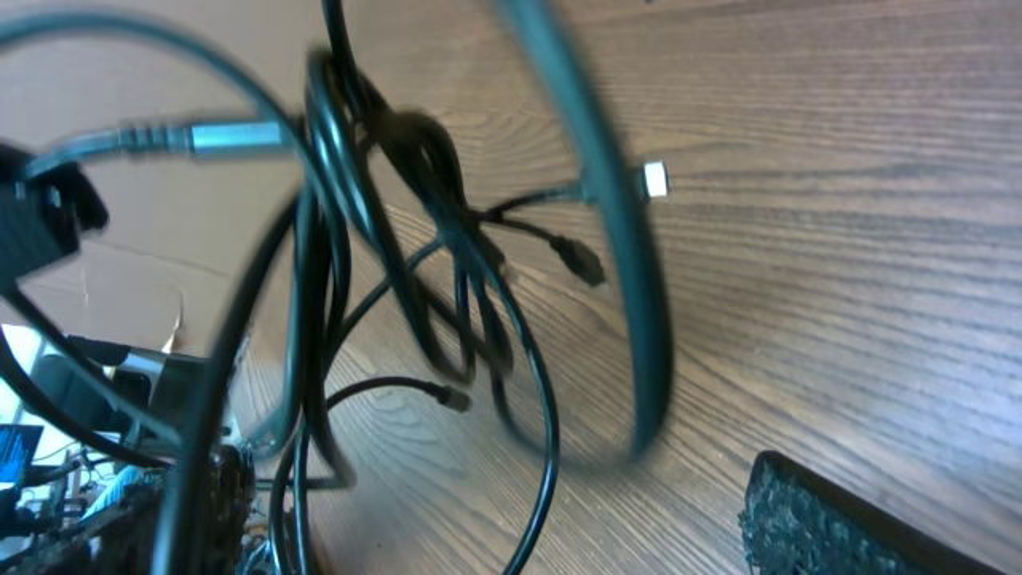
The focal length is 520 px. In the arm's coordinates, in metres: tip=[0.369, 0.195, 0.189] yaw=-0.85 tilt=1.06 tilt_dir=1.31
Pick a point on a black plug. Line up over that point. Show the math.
Black plug: at (580, 257)
Spot straight below the gripper: (826, 488)
Gap right in the picture ≈ -0.129 m
Gap up in the picture ≈ 0.153 m
Picture right, in the arm's axes = (cos(yaw), sin(yaw)) = (cos(-0.85), sin(-0.85)) = (0.660, -0.751)
Picture up, in the arm's axes = (-sin(yaw), cos(yaw)) = (0.751, 0.660)
Move = gap right × picture right + gap up × picture up = -0.129 × (0.660, -0.751) + 0.153 × (0.751, 0.660) = (0.030, 0.198) m
New position = tip + move = (0.369, 0.195) + (0.030, 0.198) = (0.399, 0.393) m
Length of the move = √(0.030² + 0.198²) = 0.200 m
Lined up before moving (within 0.02 m)? 0.200 ≥ 0.02, so no
